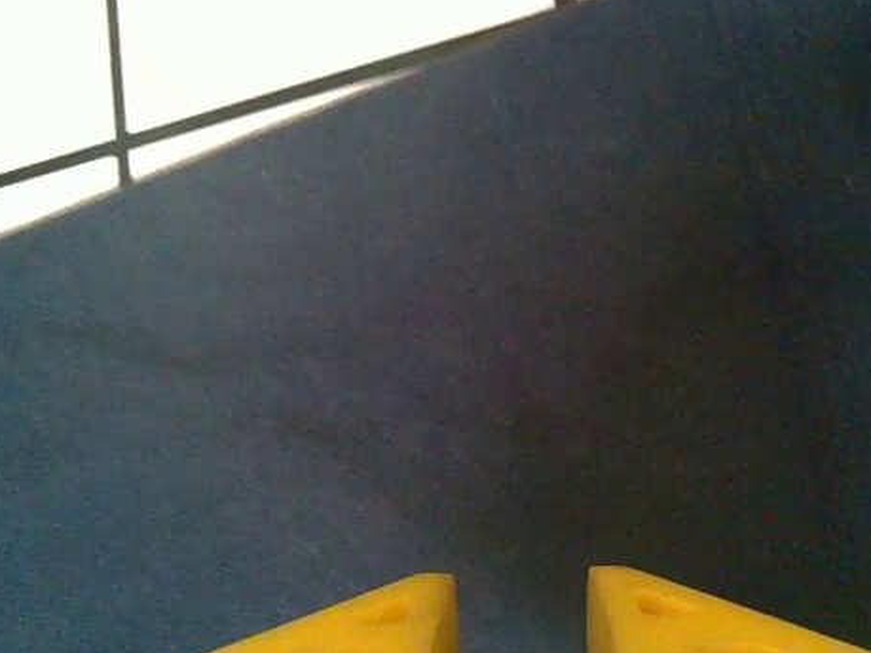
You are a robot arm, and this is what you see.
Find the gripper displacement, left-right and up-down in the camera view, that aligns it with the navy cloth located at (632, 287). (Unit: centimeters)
right 1.9 / up 2.3

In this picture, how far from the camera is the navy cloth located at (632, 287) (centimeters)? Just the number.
12.6

